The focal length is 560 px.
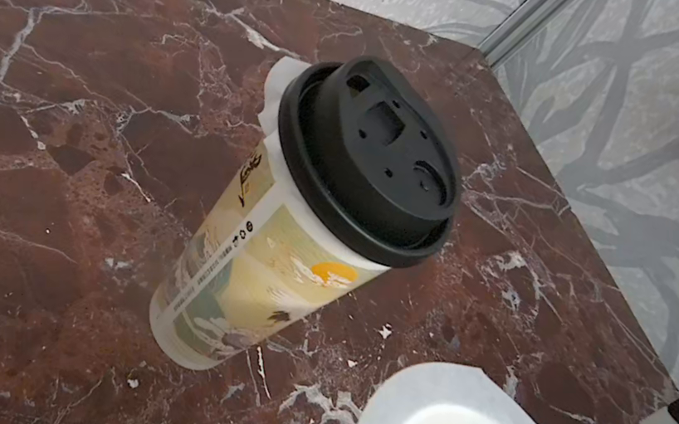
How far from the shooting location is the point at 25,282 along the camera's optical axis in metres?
0.29

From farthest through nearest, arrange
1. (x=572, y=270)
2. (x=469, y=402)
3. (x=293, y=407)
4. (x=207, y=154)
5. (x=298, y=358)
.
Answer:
(x=572, y=270)
(x=207, y=154)
(x=298, y=358)
(x=293, y=407)
(x=469, y=402)

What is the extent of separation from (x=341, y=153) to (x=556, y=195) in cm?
63.9

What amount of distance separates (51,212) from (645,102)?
0.76 metres

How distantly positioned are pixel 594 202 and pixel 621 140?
7.9 centimetres

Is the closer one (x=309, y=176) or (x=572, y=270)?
(x=309, y=176)

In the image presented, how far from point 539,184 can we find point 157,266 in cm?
55.9

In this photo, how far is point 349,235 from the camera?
0.717 ft

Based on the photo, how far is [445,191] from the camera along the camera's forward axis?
251 millimetres

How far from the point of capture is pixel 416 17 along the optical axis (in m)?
0.85

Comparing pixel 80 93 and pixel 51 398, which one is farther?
pixel 80 93

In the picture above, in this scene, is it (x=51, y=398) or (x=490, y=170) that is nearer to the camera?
(x=51, y=398)

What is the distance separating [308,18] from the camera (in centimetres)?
64.9

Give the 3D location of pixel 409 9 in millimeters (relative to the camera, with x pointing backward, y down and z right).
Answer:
(-830, -263, 86)

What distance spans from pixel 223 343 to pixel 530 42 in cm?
77.6

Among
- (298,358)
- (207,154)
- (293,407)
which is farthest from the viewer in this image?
(207,154)

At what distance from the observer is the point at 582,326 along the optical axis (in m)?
0.66

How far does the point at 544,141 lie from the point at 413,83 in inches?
11.05

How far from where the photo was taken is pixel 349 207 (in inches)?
8.69

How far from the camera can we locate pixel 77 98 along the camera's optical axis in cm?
37.5

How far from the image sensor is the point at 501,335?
1.850ft

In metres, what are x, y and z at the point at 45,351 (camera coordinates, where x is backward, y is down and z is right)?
(-0.276, 0.072, -0.160)

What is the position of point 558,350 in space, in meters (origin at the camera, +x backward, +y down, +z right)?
(-0.610, 0.124, 0.196)
